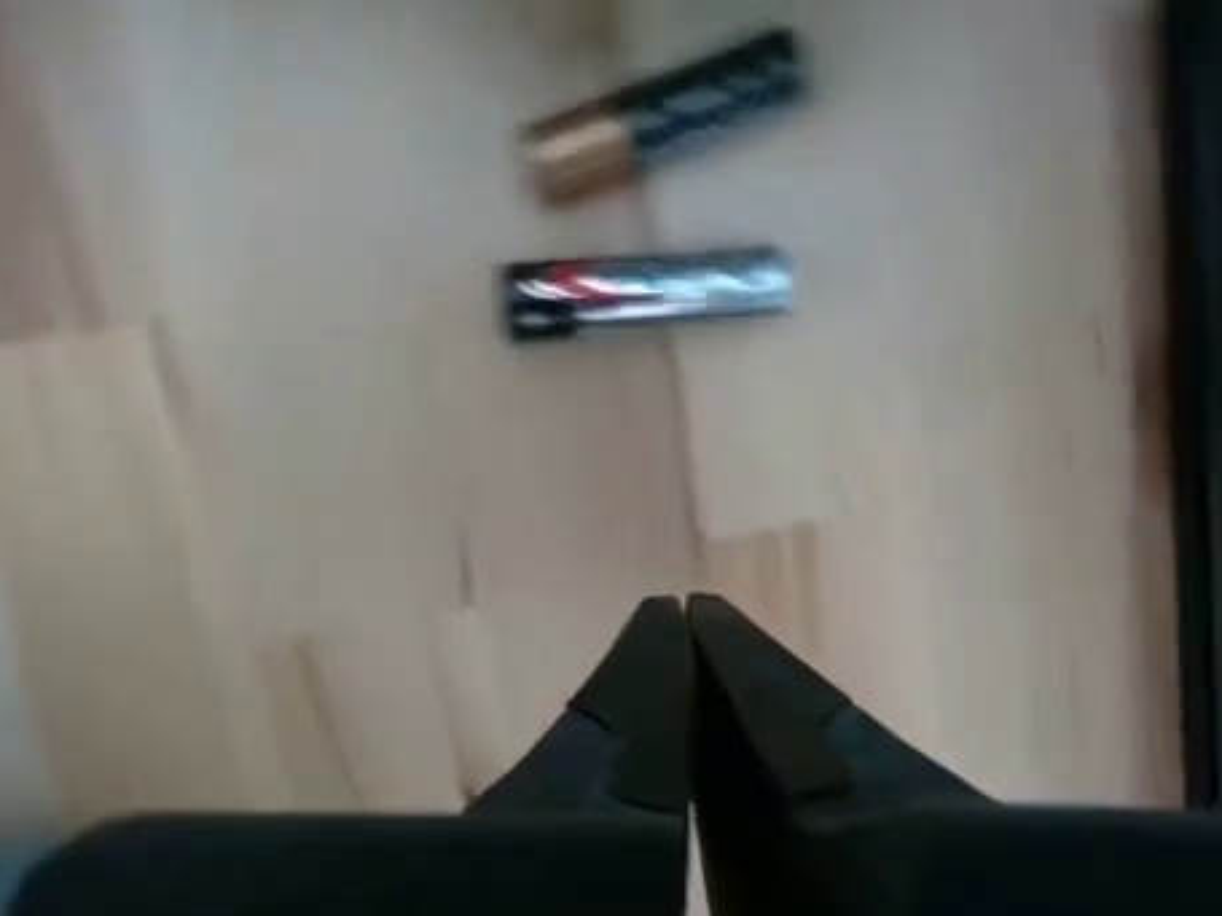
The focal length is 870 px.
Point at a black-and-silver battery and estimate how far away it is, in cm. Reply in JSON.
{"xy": [568, 296], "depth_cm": 14.6}
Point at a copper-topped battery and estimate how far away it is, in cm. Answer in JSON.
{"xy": [664, 116], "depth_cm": 14.3}
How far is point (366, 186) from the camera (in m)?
0.152
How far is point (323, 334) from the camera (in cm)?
15.6
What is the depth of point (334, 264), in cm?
15.4
